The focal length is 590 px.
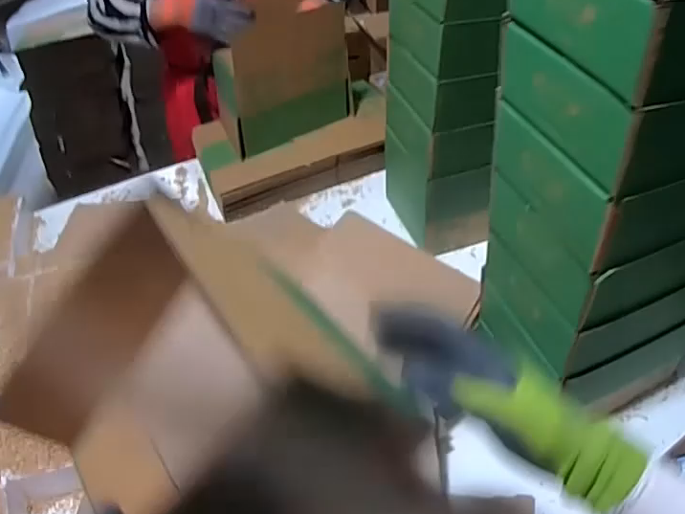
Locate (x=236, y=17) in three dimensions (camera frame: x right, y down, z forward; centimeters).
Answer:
(-22.0, -45.4, 106.4)

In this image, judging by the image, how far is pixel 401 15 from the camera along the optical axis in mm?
848

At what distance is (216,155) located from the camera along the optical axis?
126.9 cm

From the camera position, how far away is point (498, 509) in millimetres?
659

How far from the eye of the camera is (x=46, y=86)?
2069 millimetres

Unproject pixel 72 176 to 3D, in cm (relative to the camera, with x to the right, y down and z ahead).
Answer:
(-120.6, -31.8, 237.9)

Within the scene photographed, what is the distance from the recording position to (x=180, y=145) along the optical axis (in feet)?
4.450

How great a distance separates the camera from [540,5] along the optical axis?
45.0 cm

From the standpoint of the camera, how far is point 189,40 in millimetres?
1200

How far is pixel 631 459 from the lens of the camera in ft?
1.018

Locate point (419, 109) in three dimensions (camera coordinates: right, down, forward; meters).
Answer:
(0.114, -0.224, 0.870)

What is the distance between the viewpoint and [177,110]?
4.262ft

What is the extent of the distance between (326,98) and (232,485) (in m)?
0.968
